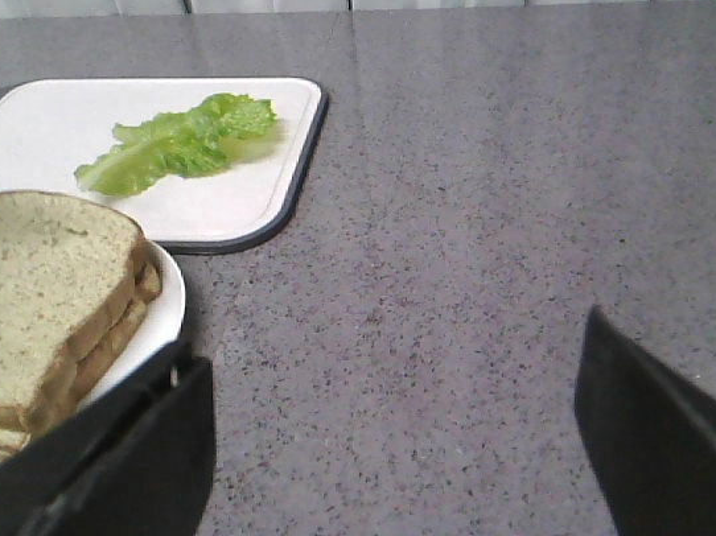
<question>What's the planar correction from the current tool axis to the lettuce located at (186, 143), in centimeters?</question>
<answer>left 15.2 cm / down 6.0 cm</answer>
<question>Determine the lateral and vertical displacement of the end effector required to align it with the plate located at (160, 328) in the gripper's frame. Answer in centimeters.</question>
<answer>left 12.4 cm / down 12.0 cm</answer>
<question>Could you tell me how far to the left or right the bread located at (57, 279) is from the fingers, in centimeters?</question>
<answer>left 17.5 cm</answer>
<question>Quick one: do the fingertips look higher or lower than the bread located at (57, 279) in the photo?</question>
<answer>lower</answer>
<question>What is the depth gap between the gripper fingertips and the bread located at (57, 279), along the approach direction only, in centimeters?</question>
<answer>21.3 cm</answer>
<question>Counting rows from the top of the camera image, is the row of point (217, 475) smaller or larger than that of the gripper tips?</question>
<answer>larger</answer>
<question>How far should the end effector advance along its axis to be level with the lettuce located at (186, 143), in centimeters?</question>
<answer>38.3 cm</answer>
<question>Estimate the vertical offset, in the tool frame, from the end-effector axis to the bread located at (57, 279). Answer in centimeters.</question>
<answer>down 8.9 cm</answer>
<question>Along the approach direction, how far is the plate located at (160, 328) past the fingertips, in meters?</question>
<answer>0.214 m</answer>
